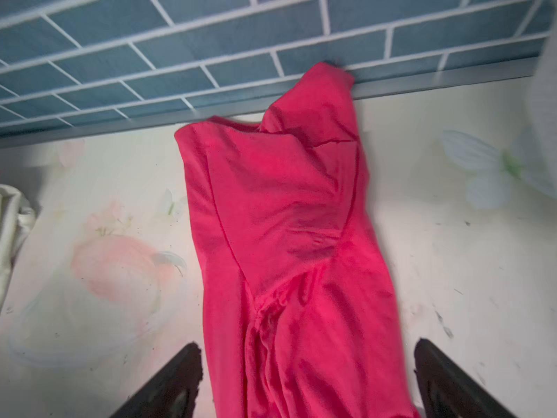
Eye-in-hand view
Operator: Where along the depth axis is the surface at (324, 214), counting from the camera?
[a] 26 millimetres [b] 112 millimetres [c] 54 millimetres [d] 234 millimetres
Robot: d
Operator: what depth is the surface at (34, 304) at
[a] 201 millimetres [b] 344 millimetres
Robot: b
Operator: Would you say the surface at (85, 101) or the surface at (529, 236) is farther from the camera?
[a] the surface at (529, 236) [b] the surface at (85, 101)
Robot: b
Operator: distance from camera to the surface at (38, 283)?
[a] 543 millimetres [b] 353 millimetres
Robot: b
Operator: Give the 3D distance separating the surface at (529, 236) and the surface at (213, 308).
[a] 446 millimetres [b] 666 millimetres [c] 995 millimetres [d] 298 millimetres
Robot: d
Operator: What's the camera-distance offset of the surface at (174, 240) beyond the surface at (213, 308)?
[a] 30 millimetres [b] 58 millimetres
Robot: b
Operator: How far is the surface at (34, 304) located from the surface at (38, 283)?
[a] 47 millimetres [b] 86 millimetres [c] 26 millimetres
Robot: c
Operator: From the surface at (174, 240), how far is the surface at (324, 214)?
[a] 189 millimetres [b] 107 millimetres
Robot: a
